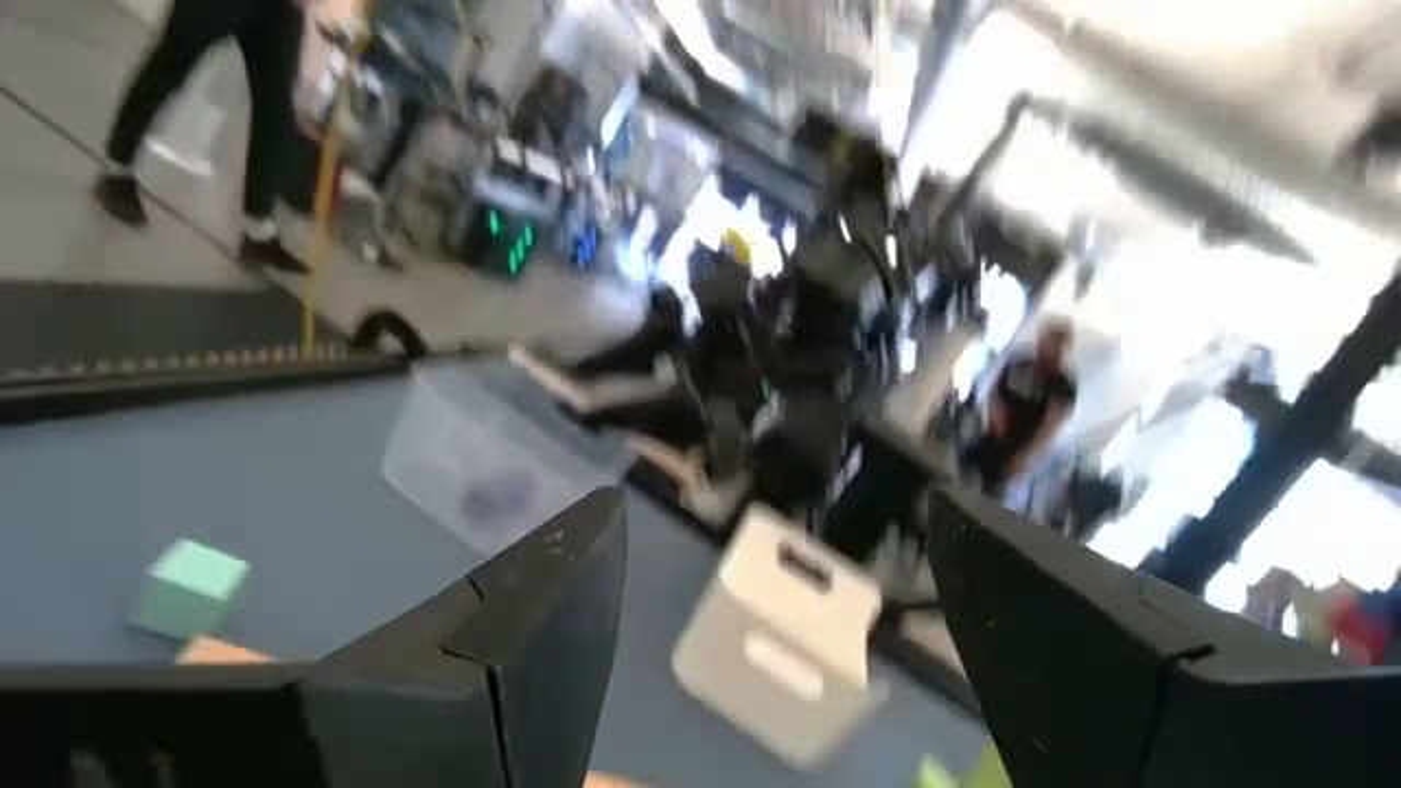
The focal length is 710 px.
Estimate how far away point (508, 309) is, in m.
4.072
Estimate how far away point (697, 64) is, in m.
4.202
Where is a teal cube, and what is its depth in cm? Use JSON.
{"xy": [198, 576], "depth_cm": 30.7}
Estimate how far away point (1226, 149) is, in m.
3.310
